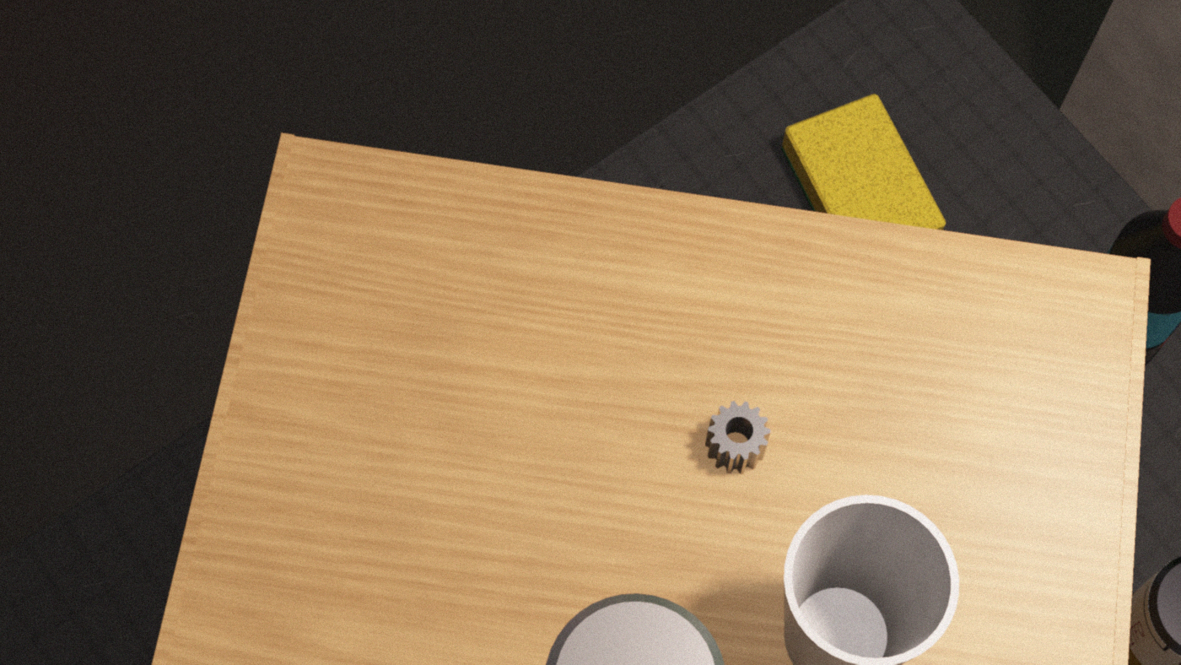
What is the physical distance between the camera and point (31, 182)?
7.081 ft

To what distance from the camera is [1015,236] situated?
1.337 metres

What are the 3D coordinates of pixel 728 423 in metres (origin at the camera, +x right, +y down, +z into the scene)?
(0.060, 0.039, 0.829)

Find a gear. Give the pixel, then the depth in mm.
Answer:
(742, 425), 836 mm

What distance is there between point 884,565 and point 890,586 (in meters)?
0.014

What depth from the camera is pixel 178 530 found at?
1256 millimetres

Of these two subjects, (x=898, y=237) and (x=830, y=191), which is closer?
(x=898, y=237)

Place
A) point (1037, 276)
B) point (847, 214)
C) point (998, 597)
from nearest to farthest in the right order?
1. point (998, 597)
2. point (1037, 276)
3. point (847, 214)

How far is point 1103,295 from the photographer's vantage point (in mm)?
872

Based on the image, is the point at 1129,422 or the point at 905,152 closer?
the point at 1129,422

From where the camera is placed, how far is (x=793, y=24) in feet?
7.344

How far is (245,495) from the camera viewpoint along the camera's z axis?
0.835 meters

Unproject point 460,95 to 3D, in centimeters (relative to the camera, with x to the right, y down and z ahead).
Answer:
(-15.0, -27.2, 220.2)

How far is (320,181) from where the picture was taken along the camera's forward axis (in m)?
0.891

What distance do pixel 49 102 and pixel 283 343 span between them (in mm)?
1445

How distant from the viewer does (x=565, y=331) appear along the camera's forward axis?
2.834ft

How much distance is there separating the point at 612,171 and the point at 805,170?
0.137 meters

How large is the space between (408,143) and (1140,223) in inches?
45.04
